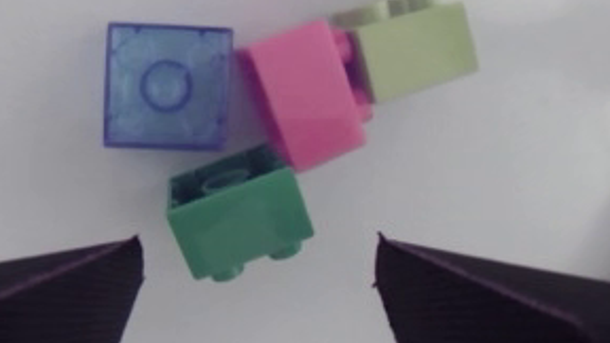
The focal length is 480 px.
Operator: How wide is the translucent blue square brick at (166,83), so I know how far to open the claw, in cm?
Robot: ~3.0 cm
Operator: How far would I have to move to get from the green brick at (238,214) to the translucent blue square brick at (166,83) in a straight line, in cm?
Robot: ~3.6 cm
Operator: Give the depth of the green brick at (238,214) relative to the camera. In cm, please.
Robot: ~11.1 cm
